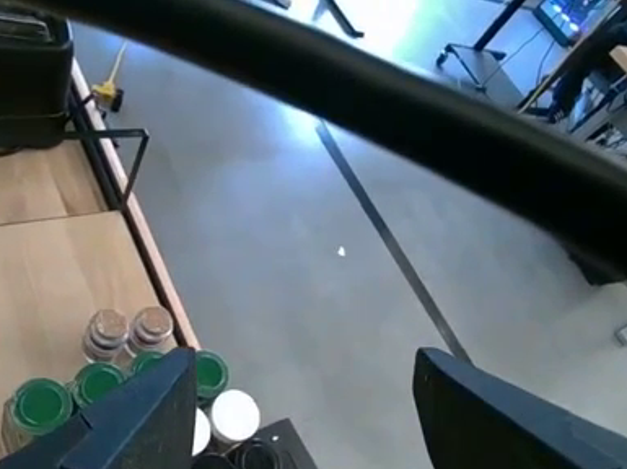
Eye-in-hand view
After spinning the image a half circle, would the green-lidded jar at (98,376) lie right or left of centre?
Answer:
Right
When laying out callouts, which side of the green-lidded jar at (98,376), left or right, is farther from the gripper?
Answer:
Left
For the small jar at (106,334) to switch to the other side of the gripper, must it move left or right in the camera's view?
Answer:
Right
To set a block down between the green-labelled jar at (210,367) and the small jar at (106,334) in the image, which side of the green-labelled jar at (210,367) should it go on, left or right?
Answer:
Left
